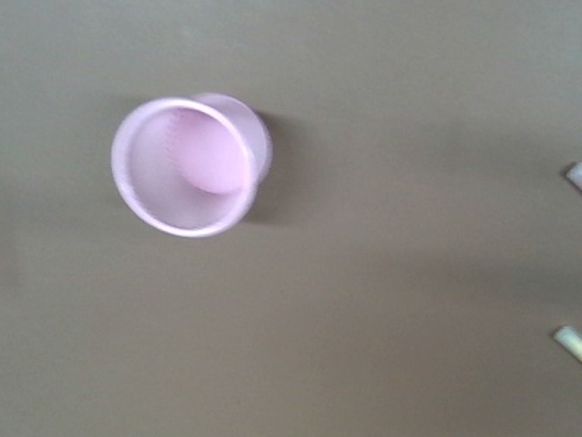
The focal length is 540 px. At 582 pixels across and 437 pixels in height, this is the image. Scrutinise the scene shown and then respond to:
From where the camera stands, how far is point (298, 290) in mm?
485

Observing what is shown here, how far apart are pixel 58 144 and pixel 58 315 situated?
15.8cm

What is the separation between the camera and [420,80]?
0.423 meters

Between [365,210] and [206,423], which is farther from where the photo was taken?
[206,423]

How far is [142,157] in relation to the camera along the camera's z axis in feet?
1.306

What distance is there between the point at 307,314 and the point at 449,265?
13.6cm

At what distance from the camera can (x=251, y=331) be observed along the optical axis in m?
0.502

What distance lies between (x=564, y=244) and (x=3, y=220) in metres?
0.484

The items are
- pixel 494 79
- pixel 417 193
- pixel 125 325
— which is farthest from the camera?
pixel 125 325

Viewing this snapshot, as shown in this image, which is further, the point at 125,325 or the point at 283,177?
the point at 125,325

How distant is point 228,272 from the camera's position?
488mm

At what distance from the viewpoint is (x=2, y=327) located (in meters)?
0.527

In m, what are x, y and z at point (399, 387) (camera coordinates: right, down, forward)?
(0.104, 0.162, 0.503)

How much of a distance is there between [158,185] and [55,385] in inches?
10.26

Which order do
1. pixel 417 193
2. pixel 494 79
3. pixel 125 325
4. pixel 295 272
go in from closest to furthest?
pixel 494 79 < pixel 417 193 < pixel 295 272 < pixel 125 325

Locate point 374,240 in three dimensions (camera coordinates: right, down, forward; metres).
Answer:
(0.072, 0.019, 0.464)

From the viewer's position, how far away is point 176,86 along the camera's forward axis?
0.446 meters

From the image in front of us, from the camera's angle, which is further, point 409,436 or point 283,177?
point 409,436

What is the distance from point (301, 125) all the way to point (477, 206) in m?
0.161

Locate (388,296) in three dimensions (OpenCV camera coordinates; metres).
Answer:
(0.087, 0.070, 0.477)

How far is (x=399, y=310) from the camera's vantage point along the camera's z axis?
48.0cm

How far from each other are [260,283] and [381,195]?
0.435ft

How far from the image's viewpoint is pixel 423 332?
0.484m
